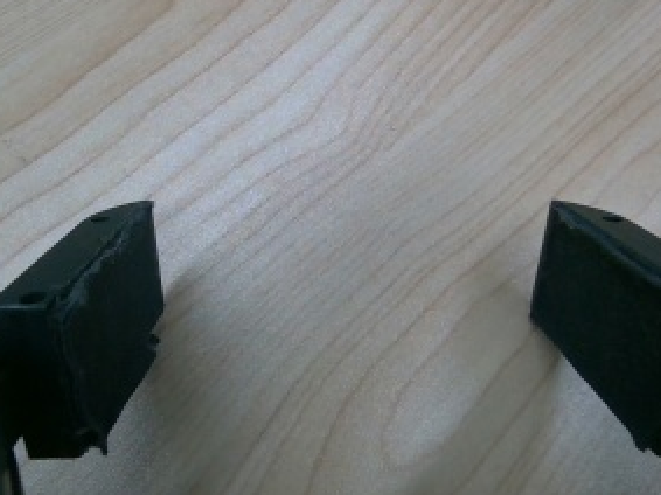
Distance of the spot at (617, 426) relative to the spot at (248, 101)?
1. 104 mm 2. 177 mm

1. 104 mm

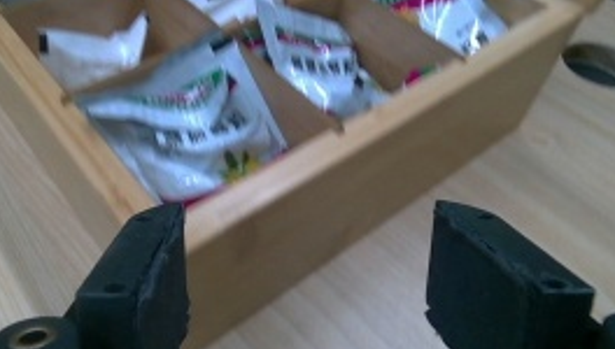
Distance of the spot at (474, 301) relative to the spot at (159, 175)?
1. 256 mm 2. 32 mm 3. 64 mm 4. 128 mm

4. 128 mm

